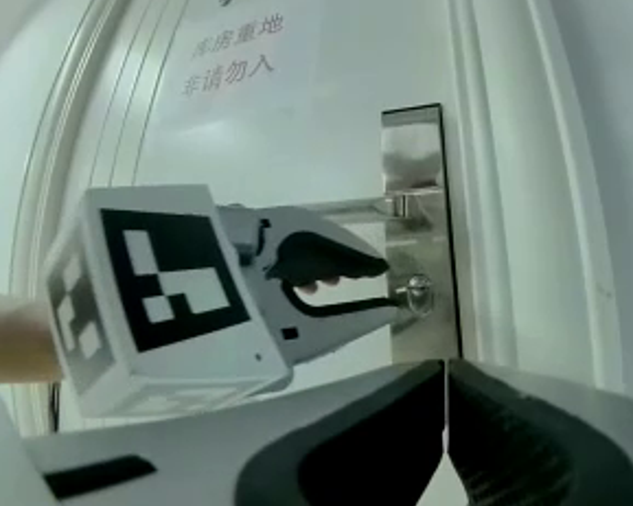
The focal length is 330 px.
the camera and the surface at [399, 182] less than 65 centimeters apart? Return a boolean. true
Along the optical axis, what's the offset from the steel lock plate at [415, 145] to the paper sign at [239, 53]? No need to be exact. roughly 16 centimeters
Give me the depth of the surface at [355, 7]. No need to be exact. roughly 40 centimeters
Tell me which of the surface at [187, 33] and the surface at [546, 237] is more distant from the lens. the surface at [187, 33]
Please verify whether the lens is less than 15 centimeters from the surface at [618, 182]. Return a boolean. false
Depth estimate for the surface at [528, 143], please. No need to be exact. roughly 23 centimeters
I need the actual distance from the paper sign at [239, 53] to the steel lock plate at [415, 145], not the on-screen one. No need to be exact. roughly 35 centimeters
